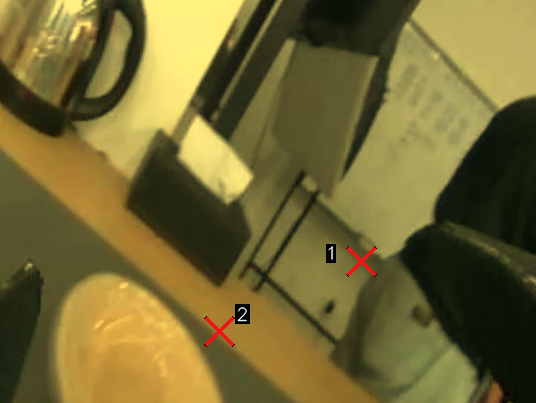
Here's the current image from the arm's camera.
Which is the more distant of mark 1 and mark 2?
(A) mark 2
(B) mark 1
(B)
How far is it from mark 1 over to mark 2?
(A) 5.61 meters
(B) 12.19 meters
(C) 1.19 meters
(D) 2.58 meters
(D)
